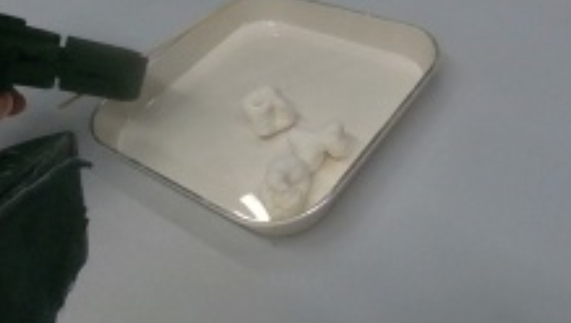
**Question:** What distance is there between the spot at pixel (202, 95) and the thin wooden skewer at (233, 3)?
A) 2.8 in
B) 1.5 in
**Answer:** A

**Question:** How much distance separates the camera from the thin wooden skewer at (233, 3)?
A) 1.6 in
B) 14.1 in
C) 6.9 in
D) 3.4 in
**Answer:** B

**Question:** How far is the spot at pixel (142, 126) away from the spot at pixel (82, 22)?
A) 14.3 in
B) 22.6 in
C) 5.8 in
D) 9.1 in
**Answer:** C

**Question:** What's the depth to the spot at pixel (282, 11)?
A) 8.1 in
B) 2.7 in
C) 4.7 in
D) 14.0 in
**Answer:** D

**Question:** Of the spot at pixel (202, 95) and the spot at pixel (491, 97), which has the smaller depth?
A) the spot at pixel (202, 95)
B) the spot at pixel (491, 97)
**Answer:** B

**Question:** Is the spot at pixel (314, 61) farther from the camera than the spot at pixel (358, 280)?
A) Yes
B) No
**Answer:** A

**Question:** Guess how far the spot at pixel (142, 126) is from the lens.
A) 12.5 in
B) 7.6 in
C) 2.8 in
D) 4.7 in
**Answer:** A

